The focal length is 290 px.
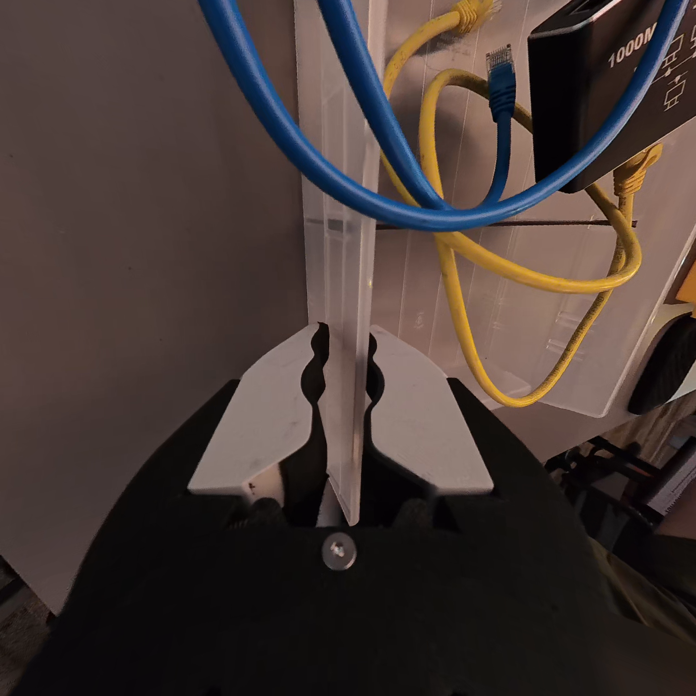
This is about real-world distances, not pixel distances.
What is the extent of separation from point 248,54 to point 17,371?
0.601 feet

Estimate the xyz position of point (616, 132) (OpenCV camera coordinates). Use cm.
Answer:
(9.3, -7.5, 10.1)

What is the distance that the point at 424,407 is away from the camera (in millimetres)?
84

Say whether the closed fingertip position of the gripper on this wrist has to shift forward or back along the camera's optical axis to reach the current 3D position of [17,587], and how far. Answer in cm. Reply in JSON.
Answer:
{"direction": "forward", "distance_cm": 61.6}

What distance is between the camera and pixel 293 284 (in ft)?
0.61

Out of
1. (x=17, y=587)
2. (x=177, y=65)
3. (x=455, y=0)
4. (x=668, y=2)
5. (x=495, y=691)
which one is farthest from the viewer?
(x=17, y=587)

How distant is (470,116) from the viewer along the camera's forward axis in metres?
0.19

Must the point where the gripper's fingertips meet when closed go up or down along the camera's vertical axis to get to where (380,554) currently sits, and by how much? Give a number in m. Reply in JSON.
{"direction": "down", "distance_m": 0.044}

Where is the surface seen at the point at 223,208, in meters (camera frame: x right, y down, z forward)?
(-0.066, -0.074, 0.155)

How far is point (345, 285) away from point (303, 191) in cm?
8.1

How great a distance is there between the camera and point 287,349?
0.11 m

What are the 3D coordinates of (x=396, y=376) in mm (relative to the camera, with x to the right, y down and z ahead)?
(16, 9, 95)

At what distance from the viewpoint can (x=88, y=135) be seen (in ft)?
0.41

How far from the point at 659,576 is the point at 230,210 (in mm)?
667

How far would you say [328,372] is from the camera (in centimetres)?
15.9

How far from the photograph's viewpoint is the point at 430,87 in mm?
136

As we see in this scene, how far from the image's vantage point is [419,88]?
0.17m

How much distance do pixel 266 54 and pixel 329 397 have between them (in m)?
0.17

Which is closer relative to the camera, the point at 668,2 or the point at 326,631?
the point at 326,631

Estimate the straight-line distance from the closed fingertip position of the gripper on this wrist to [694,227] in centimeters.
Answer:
23.0

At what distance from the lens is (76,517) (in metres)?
0.19

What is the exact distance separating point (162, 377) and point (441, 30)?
240 millimetres

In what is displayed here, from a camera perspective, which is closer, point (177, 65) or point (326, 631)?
point (326, 631)

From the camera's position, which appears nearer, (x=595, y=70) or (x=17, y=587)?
(x=595, y=70)

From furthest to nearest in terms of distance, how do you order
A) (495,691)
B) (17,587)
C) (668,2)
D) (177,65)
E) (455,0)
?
(17,587)
(455,0)
(177,65)
(668,2)
(495,691)

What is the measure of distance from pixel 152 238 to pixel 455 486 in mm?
171

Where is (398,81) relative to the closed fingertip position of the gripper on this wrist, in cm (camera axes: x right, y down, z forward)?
(2.9, -14.0, 2.0)
